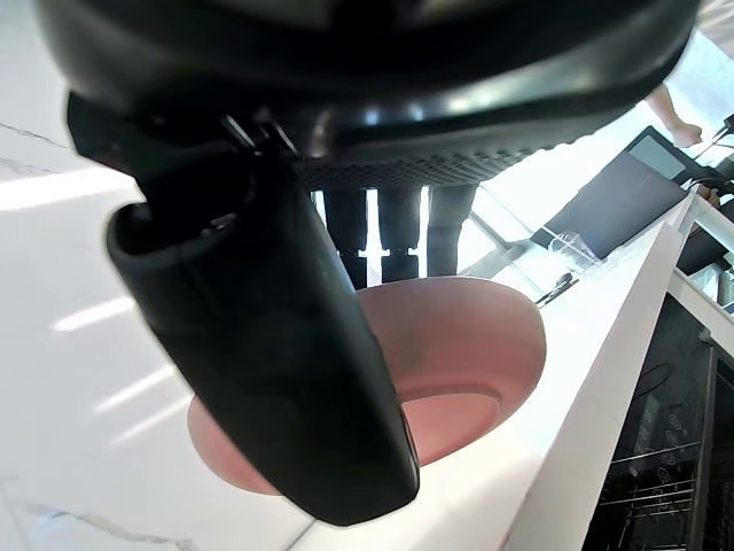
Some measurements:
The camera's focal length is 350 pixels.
**Quick one: depth of the surface at (67,433)?**
approx. 56 centimetres

**So how far away from us is the surface at (705,202) in this picture?**
approx. 101 centimetres

**Quick one: depth of the surface at (563,512)?**
approx. 20 centimetres

**Camera-to-surface at (385,310) range?**
approx. 11 centimetres

